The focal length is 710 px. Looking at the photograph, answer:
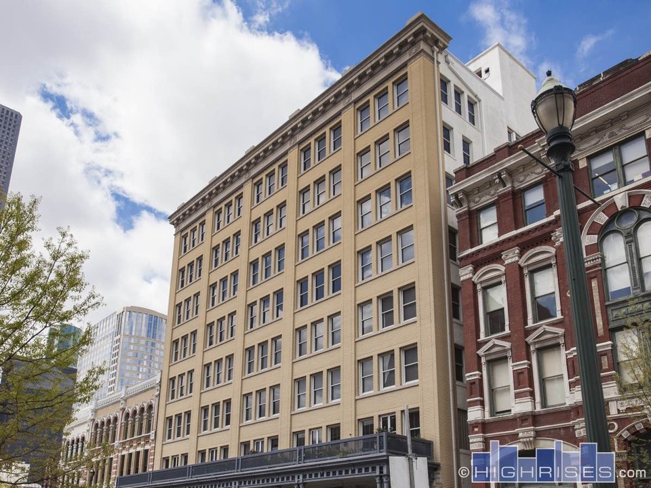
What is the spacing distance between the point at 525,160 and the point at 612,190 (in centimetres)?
465

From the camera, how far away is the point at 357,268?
40375 mm

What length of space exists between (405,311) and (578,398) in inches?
449

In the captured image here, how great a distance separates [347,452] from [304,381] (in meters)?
10.2

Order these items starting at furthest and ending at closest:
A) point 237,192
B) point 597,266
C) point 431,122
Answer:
point 237,192
point 431,122
point 597,266

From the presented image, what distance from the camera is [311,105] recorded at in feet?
157

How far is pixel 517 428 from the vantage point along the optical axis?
29016 millimetres

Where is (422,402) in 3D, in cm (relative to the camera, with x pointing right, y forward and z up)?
(453, 3350, -746)

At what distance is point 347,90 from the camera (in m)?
45.3

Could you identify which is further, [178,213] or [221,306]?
[178,213]

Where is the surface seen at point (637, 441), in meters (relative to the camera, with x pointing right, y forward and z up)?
(10.86, 24.84, -6.88)

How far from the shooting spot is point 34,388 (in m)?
17.8

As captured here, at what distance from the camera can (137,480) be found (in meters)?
50.8

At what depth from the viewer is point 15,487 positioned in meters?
18.4

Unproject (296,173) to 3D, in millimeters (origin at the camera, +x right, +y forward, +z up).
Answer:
(-2005, 48531, 4816)

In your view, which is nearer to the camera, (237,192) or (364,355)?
(364,355)

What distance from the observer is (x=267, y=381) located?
1780 inches

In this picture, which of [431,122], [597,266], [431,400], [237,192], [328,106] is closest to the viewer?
[597,266]

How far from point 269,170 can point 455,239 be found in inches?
742

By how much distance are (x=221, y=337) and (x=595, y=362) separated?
4654 centimetres

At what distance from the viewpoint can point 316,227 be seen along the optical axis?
149ft

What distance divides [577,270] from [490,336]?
24021 mm

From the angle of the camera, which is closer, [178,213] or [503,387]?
[503,387]
